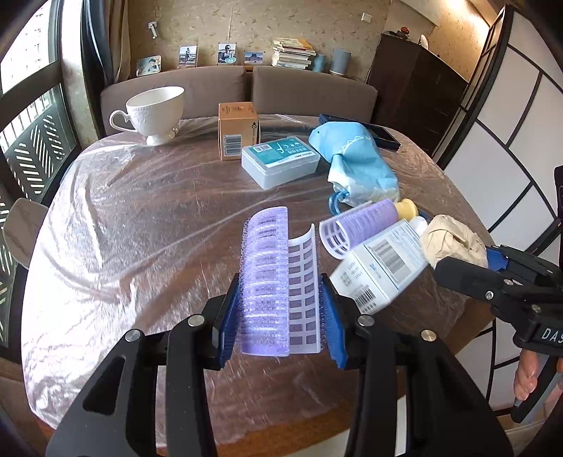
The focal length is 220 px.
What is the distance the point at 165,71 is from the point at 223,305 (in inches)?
61.85

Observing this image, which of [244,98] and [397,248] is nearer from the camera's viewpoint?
[397,248]

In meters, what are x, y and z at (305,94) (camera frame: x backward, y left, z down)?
(-1.181, -0.167, -0.872)

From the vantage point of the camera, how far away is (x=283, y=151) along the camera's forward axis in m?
0.223

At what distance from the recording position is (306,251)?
109mm

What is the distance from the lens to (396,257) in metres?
0.132

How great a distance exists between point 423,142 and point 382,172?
1.876 metres

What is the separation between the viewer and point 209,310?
8.1 centimetres

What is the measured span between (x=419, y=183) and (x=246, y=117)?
27.3cm

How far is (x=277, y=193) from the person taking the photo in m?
0.218

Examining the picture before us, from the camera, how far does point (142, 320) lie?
0.122 meters

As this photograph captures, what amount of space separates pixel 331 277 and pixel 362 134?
0.154m

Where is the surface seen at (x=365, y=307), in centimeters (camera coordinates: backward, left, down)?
(-13.6, -6.0, 5.4)

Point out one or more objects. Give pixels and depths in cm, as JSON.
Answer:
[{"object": "intact purple roller", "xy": [359, 229], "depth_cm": 15.3}, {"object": "white barcoded box", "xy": [380, 267], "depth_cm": 12.5}, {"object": "split purple hair roller", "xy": [278, 281], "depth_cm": 9.8}]

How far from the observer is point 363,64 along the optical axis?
1304 millimetres

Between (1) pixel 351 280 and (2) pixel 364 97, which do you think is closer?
(1) pixel 351 280

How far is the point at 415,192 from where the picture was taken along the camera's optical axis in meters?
0.266

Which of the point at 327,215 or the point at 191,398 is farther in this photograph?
the point at 327,215
